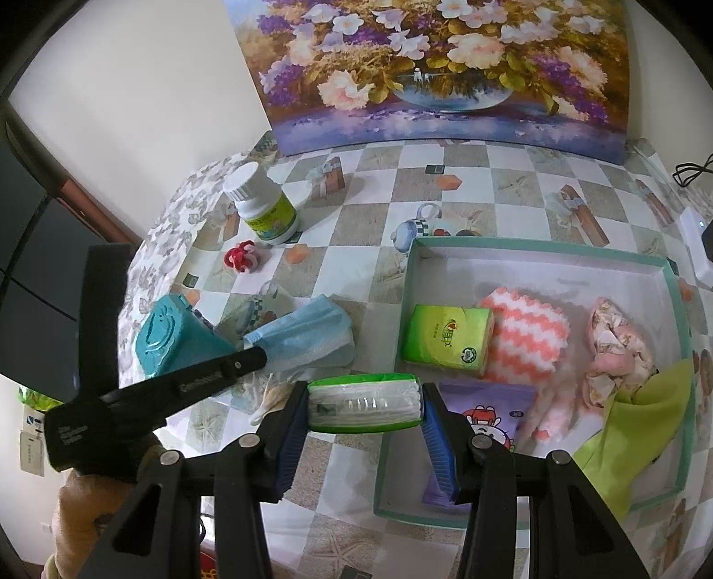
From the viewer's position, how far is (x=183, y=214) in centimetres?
52.0

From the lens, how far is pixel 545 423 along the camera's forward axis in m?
0.146

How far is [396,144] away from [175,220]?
1.615 ft

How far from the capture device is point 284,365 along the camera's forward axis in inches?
8.80

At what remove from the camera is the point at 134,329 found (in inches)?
15.26

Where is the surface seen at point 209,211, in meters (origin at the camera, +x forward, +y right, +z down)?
(0.472, -0.284, -0.156)

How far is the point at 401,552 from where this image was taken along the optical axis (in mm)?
142

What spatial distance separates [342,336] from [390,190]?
20.3 centimetres

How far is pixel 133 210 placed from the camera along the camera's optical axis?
0.927 meters

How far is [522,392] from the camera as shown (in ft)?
0.462

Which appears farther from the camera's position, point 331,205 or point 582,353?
point 331,205

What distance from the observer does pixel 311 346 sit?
228mm

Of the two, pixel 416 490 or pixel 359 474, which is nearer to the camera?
pixel 416 490

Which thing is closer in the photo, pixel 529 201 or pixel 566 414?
pixel 566 414

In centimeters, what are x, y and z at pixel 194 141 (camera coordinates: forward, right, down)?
(58.1, -43.4, -41.1)

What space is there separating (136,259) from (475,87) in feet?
2.500

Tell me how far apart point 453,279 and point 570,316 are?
11.8cm

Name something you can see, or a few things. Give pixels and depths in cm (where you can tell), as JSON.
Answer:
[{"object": "pink-and-white zigzag cloth", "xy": [529, 339], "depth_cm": 15.7}, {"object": "mint-rimmed box", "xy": [673, 285]}, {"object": "tissue pack", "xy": [363, 401], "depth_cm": 10.6}, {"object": "green box", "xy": [529, 246], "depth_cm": 21.7}]
